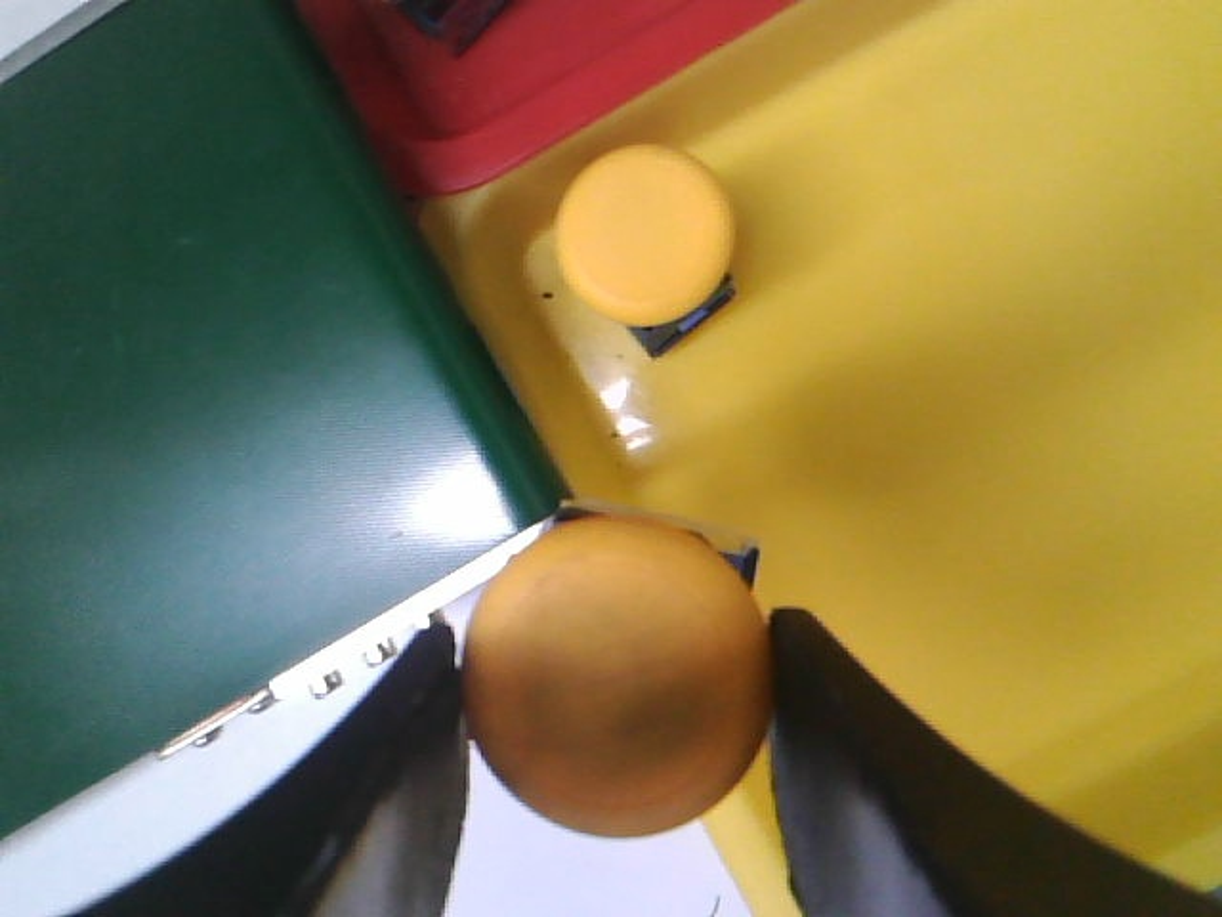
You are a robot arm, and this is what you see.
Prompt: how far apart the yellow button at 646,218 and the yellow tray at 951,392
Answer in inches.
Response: Around 4.6in.

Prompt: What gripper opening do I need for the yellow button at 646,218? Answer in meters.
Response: roughly 0.038m

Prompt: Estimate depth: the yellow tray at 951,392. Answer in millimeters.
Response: It's about 268mm away.

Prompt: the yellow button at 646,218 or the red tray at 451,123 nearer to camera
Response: The yellow button is nearer the lens.

